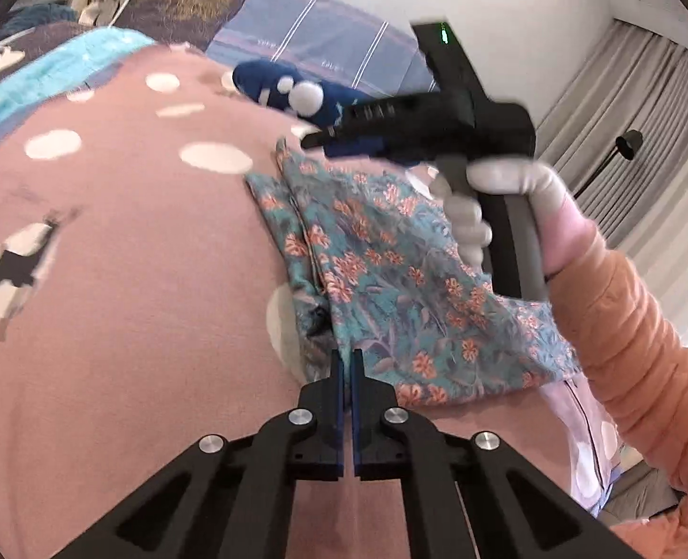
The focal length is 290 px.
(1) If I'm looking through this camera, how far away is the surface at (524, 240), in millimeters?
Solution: 164
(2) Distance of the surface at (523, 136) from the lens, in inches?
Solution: 5.3
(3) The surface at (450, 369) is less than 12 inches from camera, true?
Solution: Yes.
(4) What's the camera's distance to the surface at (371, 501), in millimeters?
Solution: 100
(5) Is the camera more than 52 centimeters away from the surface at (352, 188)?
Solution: No.
